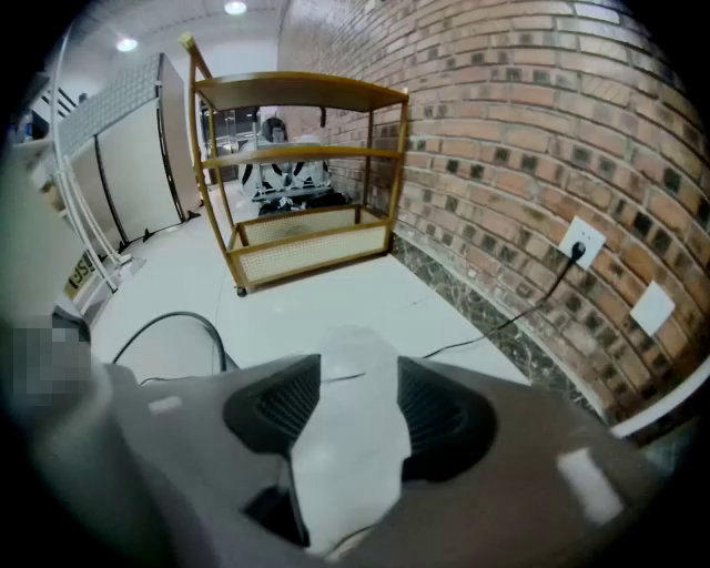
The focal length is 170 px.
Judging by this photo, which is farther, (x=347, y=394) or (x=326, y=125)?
(x=326, y=125)

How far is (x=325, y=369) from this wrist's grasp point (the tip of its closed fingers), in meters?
0.338

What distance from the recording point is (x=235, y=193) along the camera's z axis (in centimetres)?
219.6

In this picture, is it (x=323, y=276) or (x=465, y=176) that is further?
(x=323, y=276)

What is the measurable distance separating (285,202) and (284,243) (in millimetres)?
706

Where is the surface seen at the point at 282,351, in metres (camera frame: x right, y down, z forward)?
(-0.204, 0.202, 0.412)

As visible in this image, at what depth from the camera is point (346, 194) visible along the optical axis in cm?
112.2

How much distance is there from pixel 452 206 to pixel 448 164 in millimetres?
139

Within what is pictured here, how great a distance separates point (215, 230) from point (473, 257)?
2.625ft

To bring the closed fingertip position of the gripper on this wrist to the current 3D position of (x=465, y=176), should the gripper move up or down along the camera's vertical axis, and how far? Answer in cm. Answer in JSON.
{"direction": "up", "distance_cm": 35.6}

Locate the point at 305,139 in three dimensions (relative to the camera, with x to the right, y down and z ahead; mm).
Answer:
(-399, -1070, 1045)

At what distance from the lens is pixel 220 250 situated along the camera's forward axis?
2.661ft

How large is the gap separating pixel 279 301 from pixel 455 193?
2.277 feet

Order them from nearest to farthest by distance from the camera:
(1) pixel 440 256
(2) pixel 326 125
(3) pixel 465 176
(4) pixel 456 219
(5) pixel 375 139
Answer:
(3) pixel 465 176, (4) pixel 456 219, (1) pixel 440 256, (5) pixel 375 139, (2) pixel 326 125

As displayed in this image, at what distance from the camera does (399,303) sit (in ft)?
1.888

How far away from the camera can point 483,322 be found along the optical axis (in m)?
0.463

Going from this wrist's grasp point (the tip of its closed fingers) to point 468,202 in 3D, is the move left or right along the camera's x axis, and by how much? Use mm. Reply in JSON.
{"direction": "right", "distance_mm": 346}

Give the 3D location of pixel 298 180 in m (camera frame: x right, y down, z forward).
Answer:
(-0.467, -0.779, 1.191)

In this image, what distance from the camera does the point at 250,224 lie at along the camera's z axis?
667 mm

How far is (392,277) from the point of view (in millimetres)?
687

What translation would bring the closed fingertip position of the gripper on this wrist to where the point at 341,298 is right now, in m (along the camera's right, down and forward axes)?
(-0.049, 0.023, 0.473)

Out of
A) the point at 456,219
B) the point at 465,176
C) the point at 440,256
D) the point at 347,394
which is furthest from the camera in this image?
the point at 440,256

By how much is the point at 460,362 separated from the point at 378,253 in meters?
0.592

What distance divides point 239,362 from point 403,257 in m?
0.731

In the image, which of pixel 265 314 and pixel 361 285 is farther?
pixel 361 285

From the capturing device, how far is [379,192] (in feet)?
2.603

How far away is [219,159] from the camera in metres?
0.295
